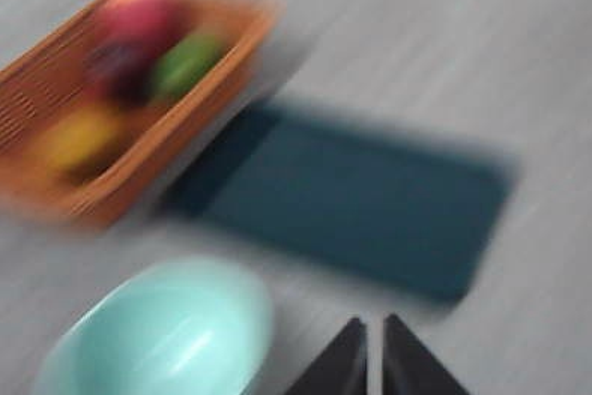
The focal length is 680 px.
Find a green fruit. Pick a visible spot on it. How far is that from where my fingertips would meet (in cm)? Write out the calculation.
Where the fingertips would meet: at (376, 339), depth ≈ 12.3 cm
Green fruit: at (187, 62), depth ≈ 62.3 cm
Forward = object depth - fingertip depth = 62.3 - 12.3 = 50.0 cm
Right of the fingertips ≈ -17.0 cm
Down from the fingertips ≈ -13.5 cm
Distance = √(forward² + right² + down²) = √(50.0² + (-17.0)² + (-13.5)²) = 54.5 cm
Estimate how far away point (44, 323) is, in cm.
48.9
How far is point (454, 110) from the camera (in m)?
0.65
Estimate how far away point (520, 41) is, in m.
0.72
